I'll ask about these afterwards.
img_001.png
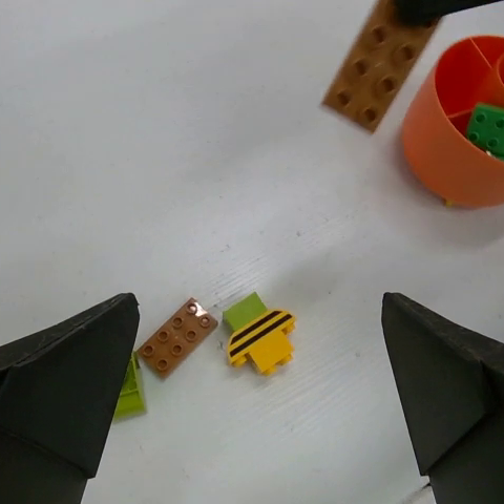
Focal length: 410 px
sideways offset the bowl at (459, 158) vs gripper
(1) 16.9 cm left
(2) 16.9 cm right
(2)

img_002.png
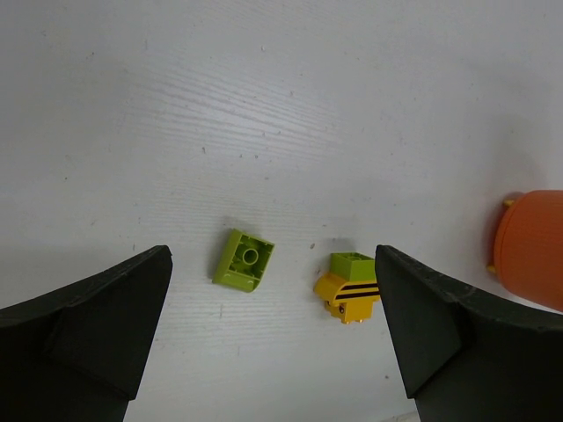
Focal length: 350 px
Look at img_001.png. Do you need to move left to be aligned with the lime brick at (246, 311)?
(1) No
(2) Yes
(2)

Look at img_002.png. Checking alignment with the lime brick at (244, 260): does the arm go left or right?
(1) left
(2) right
(1)

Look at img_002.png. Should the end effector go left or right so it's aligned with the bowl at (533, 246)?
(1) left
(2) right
(2)

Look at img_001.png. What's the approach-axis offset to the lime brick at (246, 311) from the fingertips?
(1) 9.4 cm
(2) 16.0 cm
(1)

